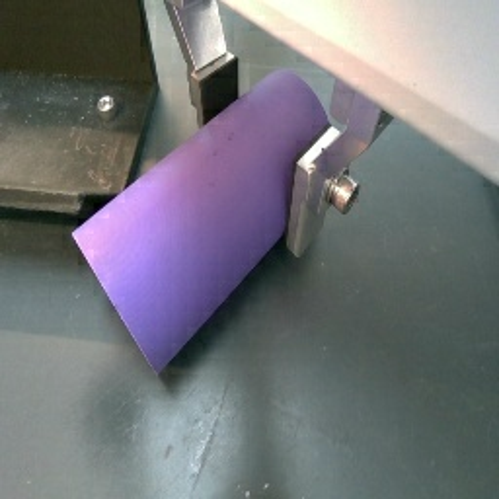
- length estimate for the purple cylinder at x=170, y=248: 97 millimetres.
